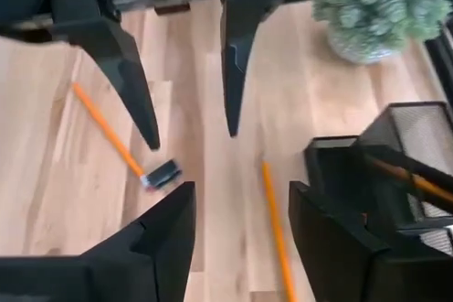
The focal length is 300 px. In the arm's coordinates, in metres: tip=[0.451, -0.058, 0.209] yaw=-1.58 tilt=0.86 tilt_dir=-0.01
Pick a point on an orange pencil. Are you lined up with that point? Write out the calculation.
Orange pencil: pixel (432, 188)
Going straight down, the gripper lands at: (229, 261)
Offset right in the picture ≈ 0.161 m
Offset up in the picture ≈ 0.042 m
Picture right, in the arm's axes = (cos(yaw), sin(yaw)) = (cos(-1.58), sin(-1.58)) = (-0.009, -1.000)
Picture up, in the arm's axes = (-sin(yaw), cos(yaw)) = (1.000, -0.009)
Move = offset right × picture right + offset up × picture up = 0.161 × (-0.009, -1.000) + 0.042 × (1.000, -0.009) = (0.041, -0.161) m
Goal = tip + move = (0.451, -0.058) + (0.041, -0.161) = (0.492, -0.219) m
Distance to move = √(0.041² + (-0.161)²) = 0.166 m
Lined up (within 0.02 m)? 0.166 ≥ 0.02, so no
